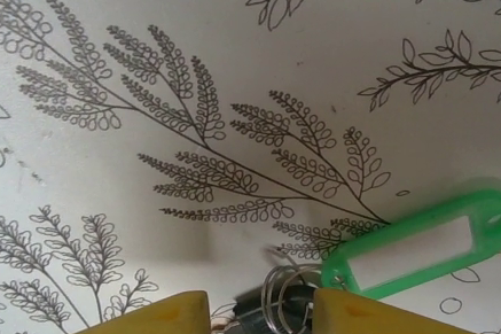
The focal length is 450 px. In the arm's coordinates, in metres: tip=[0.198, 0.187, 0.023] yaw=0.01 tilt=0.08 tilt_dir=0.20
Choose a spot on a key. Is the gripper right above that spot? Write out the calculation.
Key: pixel (244, 323)
Where the gripper would land: (256, 264)
Offset right in the image ≈ -0.004 m
Offset up in the image ≈ -0.017 m
Image right, in the arm's axes = (cos(yaw), sin(yaw)) = (cos(0.01), sin(0.01)) = (1.000, 0.010)
Image up, in the arm's axes = (-sin(yaw), cos(yaw)) = (-0.010, 1.000)
Move = offset right × image right + offset up × image up = -0.004 × (1.000, 0.010) + (-0.017) × (-0.010, 1.000) = (-0.004, -0.017) m
Goal = tip + move = (0.198, 0.187) + (-0.004, -0.017) = (0.194, 0.170) m
Distance to move = √((-0.004)² + (-0.017)²) = 0.017 m
Lined up (within 0.02 m)? 0.017 < 0.02, so yes
